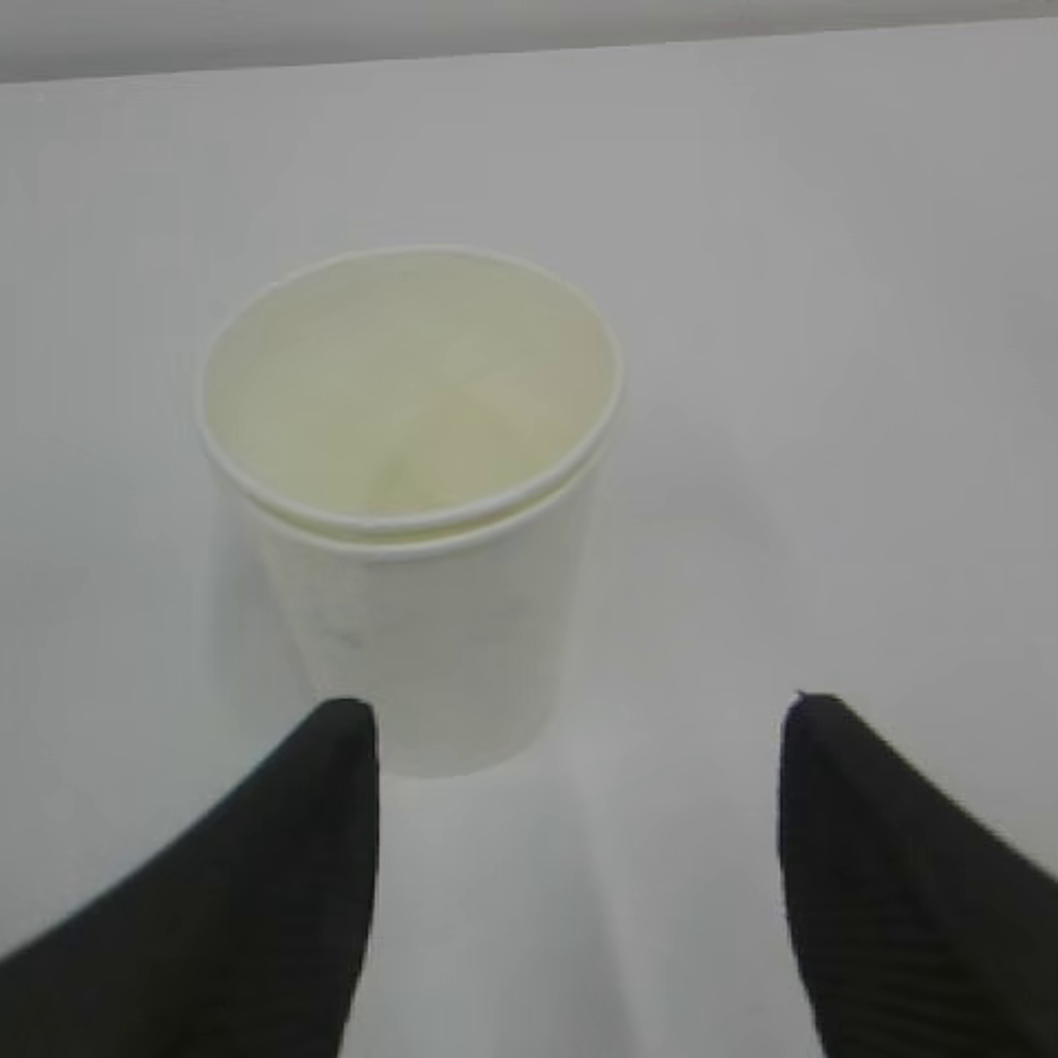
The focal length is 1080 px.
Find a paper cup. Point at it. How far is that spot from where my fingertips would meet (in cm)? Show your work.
Where the fingertips would meet: pixel (580, 778), depth: about 12.0 cm
Paper cup: pixel (406, 406), depth: about 22.2 cm
Forward = object depth - fingertip depth = 22.2 - 12.0 = 10.2 cm
Right of the fingertips: about -3.4 cm
Down from the fingertips: about -4.9 cm
Total distance = sqrt(forward^2 + right^2 + down^2) = sqrt(10.2^2 + (-3.4)^2 + (-4.9)^2) = 11.8 cm
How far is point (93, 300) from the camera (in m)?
0.333
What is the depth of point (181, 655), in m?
0.238
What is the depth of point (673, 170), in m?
0.400
